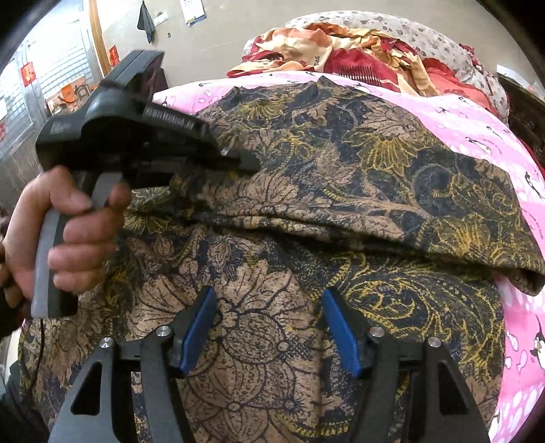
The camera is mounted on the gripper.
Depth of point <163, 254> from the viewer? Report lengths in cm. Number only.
14.1

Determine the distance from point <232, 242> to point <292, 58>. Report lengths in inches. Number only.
26.5

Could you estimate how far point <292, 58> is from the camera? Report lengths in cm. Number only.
48.9

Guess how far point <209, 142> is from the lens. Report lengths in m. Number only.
0.126

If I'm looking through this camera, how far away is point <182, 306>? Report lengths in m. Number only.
0.109

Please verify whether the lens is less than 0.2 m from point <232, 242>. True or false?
True

